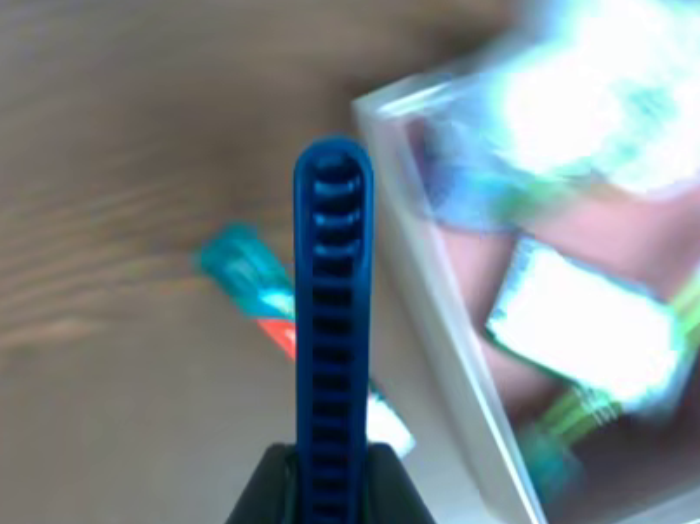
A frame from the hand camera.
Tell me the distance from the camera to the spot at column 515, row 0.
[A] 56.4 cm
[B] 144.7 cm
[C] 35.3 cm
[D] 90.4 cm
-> [C] 35.3 cm
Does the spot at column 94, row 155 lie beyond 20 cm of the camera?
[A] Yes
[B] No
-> [A] Yes
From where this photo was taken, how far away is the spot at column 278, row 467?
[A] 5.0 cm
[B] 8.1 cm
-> [B] 8.1 cm
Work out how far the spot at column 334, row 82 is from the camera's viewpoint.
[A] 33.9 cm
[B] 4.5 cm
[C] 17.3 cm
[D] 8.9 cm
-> [A] 33.9 cm
